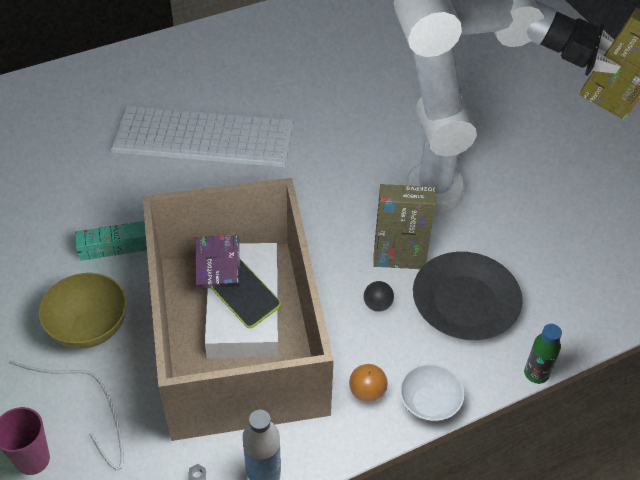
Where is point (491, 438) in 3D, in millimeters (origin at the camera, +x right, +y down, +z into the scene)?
(424, 491, 2256)

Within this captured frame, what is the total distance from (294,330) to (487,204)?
481 mm

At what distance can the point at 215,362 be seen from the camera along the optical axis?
155.0 centimetres

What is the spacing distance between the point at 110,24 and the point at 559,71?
1.469 metres

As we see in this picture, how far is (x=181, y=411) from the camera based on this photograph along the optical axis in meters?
1.394

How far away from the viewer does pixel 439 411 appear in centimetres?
149.6

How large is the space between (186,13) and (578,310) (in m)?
2.156

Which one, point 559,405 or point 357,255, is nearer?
point 357,255

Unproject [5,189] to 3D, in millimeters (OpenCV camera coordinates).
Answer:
(-620, -100, 1799)

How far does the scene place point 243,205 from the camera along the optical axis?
1613 millimetres

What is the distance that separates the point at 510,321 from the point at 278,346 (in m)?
0.406

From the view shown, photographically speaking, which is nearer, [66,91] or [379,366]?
[379,366]

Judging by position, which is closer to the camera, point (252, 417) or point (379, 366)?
point (252, 417)

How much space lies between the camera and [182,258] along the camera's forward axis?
66.61 inches

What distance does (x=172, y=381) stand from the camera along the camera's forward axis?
4.377 feet

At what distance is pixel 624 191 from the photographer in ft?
5.973

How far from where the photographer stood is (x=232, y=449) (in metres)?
1.452
